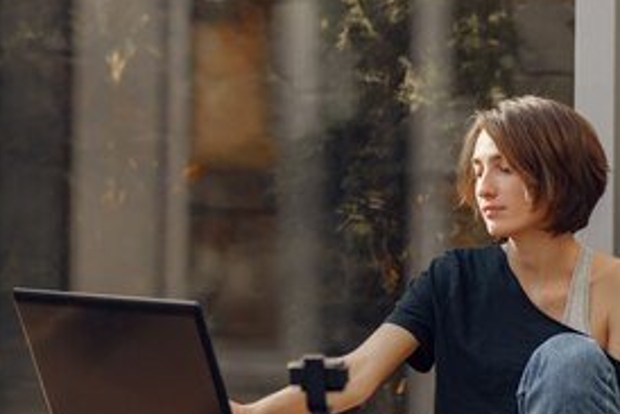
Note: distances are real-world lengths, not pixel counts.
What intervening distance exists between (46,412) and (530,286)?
1897 mm

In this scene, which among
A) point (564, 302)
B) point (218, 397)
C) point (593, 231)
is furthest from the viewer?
point (593, 231)

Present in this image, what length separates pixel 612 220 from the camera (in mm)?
4706

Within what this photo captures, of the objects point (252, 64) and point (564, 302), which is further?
point (252, 64)

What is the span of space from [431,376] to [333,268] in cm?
31

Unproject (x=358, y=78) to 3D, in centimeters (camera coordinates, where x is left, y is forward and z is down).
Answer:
(-10, 502, -28)

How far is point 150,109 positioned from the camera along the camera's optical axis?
5304 millimetres

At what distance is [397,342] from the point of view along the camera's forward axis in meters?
3.91

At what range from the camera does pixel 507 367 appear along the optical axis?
379 cm

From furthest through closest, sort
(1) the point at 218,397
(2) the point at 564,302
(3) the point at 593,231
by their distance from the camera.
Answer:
(3) the point at 593,231
(2) the point at 564,302
(1) the point at 218,397

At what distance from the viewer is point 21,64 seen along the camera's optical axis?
215 inches

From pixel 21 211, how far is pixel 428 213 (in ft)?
3.52

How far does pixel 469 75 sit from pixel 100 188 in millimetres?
979

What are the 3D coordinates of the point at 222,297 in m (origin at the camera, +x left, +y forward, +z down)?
(0.19, 5.19, 0.20)

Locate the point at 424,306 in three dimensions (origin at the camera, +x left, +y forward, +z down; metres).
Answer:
(-0.19, 3.93, 0.17)

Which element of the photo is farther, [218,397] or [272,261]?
[272,261]

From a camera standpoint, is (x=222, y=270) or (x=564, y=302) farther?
(x=222, y=270)

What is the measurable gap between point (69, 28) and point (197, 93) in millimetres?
402

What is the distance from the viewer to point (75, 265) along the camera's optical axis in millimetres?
5433

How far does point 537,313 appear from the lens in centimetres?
383

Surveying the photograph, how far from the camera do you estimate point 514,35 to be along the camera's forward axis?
4843 millimetres

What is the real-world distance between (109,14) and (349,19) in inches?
25.7

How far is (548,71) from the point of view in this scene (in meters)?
4.81
